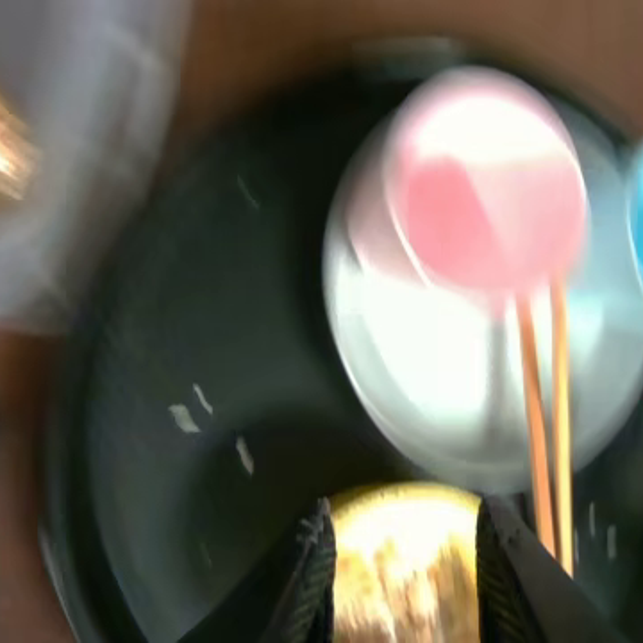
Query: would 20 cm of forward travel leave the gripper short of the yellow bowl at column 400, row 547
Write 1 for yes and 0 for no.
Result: 0
